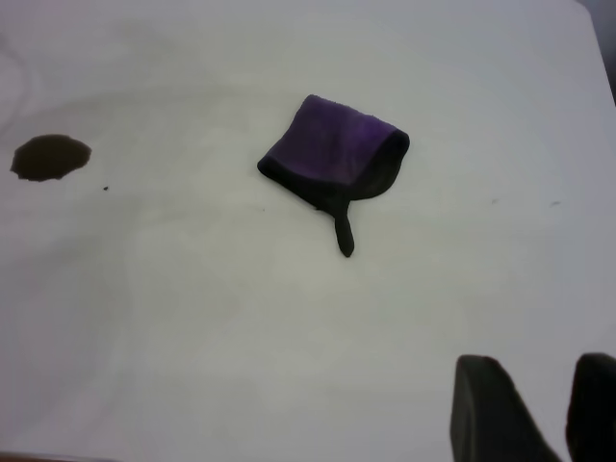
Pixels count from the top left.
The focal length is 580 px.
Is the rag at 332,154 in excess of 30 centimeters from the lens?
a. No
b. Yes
b
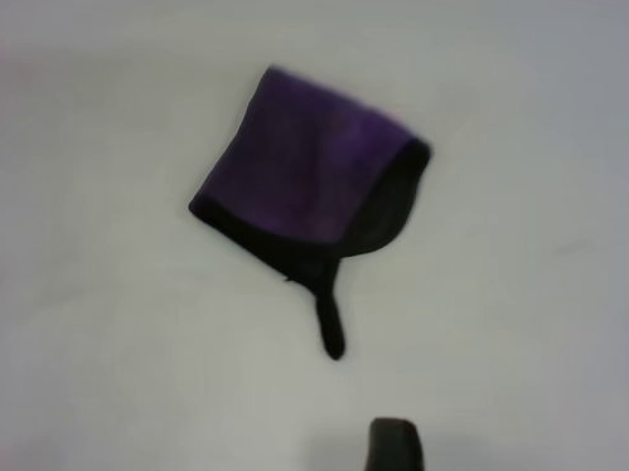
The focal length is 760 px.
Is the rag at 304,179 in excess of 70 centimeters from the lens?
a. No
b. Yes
a
